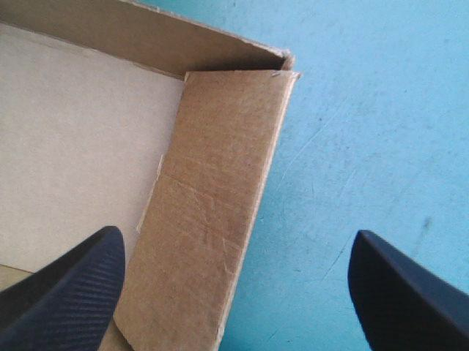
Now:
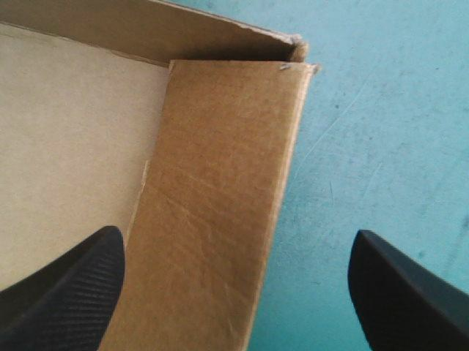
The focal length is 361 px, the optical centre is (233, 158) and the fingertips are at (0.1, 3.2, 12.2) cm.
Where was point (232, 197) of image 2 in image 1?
[231, 173]
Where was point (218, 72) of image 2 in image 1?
[224, 79]
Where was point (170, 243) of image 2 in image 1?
[180, 216]
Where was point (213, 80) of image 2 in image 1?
[220, 85]
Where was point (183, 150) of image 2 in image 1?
[193, 143]
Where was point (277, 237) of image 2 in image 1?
[265, 228]
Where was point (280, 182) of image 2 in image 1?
[267, 159]
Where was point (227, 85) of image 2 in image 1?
[231, 89]
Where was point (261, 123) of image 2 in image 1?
[256, 117]
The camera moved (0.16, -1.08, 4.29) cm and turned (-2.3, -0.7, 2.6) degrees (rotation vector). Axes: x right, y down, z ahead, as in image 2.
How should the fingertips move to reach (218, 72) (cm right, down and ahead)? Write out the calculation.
Same point in image 1: (224, 79)
Lens distortion: small
Without the rotation = (224, 79) rotated by (2.3, 0.7, -2.6) degrees = (224, 64)
Parallax in y = 64 - 72 = -8 px, too small to triangulate
Depth by eye ~ 17.6 cm
Right of the camera = (x - centre x) * depth / focal length = (218 - 233) * 17.6 / 361 = -0.7 cm
Down from the camera = (y - centre y) * depth / focal length = (72 - 158) * 17.6 / 361 = -4.2 cm
From the fingertips = (right, down, depth) - fingertips = (-0.7, -4.2, 17.6) - (0.1, 3.2, 12.2) = (-0.8, -7.4, 5.4) cm
Would closing now pinch that exact spot? no
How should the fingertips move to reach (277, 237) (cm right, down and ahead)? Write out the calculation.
Same point in image 1: (265, 228)
Lens distortion: small
Without the rotation = (265, 228) rotated by (2.3, 0.7, -2.6) degrees = (272, 212)
Parallax in y = 212 - 237 = -25 px
Pixels from centre = 212 - 158 = 54 px
Depth = (focal length * move down - pixels from centre * move ahead) / parallax = (361 * (-1.08) - 54 * 4.29) / (-25) = (-389.88 - 231.66) / (-25) = -621.54 / (-25) = 24.9 cm
Right of the camera = (x - centre x) * depth / focal length = (277 - 233) * 24.9 / 361 = 3.0 cm
Down from the camera = (y - centre y) * depth / focal length = (237 - 158) * 24.9 / 361 = 5.4 cm
From the fingertips = (right, down, depth) - fingertips = (3.0, 5.4, 24.9) - (0.1, 3.2, 12.2) = (2.9, 2.2, 12.7) cm
Would closing now pinch that exact spot? no
